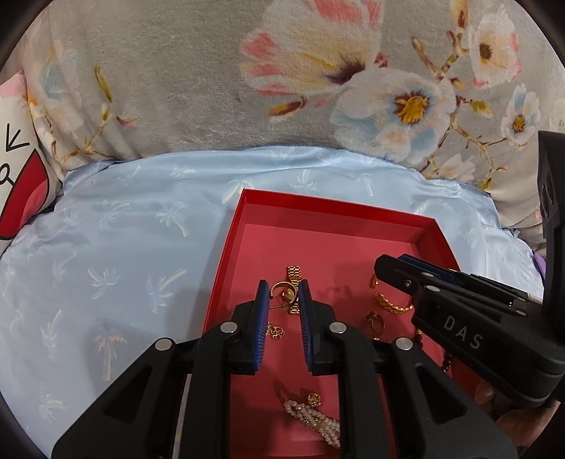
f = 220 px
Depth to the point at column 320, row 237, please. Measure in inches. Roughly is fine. 10 inches
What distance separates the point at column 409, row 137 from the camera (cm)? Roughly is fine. 31 centimetres
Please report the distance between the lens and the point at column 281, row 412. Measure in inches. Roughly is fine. 5 inches
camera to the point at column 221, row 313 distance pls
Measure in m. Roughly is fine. 0.16 metres
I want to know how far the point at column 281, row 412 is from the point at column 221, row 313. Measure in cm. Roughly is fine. 9 centimetres
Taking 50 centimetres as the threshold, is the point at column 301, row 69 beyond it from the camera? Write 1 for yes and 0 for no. 0
